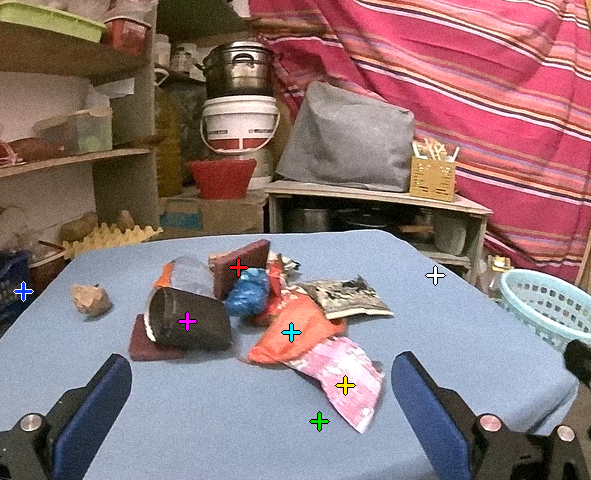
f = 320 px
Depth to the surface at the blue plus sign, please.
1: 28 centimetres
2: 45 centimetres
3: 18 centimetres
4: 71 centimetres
2
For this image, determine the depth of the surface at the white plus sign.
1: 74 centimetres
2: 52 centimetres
2
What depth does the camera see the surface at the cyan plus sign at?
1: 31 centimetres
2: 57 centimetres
1
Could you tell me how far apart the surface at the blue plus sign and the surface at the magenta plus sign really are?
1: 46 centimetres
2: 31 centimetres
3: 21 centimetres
1
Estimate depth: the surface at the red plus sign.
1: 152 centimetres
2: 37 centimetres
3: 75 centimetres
2
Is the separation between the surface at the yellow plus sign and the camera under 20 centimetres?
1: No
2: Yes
1
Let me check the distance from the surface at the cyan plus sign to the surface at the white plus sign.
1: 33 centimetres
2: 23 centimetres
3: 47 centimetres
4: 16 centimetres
1
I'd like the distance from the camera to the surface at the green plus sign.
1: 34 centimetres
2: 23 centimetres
2
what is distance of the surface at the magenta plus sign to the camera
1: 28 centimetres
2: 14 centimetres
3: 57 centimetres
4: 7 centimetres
1
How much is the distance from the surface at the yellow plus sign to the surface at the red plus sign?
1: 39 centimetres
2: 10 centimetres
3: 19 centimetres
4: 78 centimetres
3
